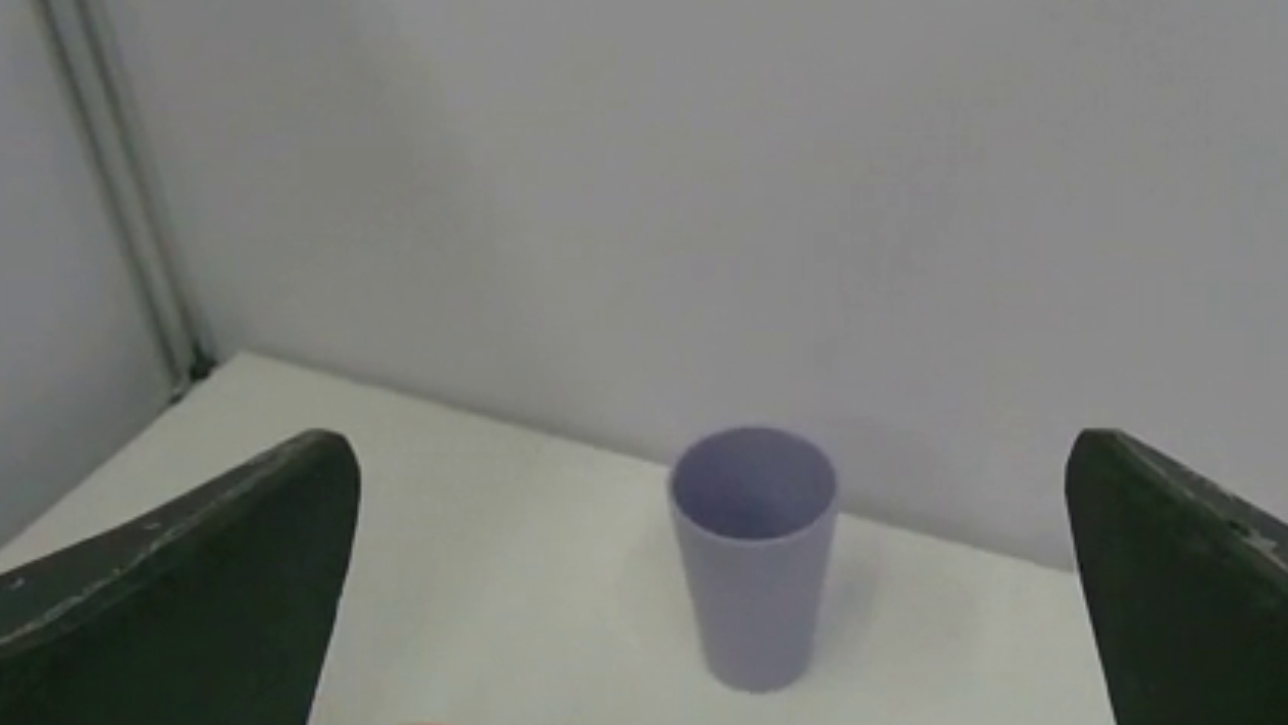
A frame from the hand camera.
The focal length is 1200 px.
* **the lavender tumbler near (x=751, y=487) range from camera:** 64.3 centimeters.
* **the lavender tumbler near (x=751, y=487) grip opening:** 7.1 centimeters.
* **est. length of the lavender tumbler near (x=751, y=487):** 14.1 centimeters.
